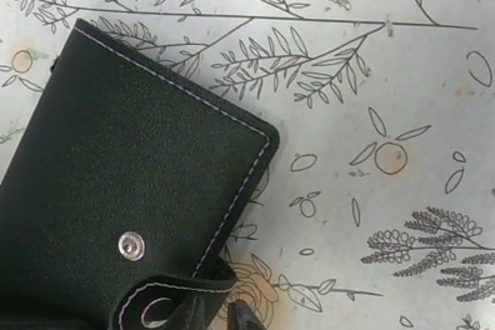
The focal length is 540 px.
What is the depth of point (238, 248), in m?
0.17
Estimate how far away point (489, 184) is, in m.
0.15
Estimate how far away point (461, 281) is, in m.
0.15
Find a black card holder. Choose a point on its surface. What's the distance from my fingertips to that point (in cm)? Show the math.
Where the fingertips would meet: at (214, 312), depth ≈ 14.9 cm
Black card holder: at (136, 170), depth ≈ 16.2 cm
Ahead = object depth − fingertip depth = 16.2 − 14.9 = 1.3 cm
Right of the fingertips ≈ -2.3 cm
Down from the fingertips ≈ -4.1 cm
Distance = √(ahead² + right² + down²) = √(1.3² + (-2.3)² + (-4.1)²) = 4.9 cm
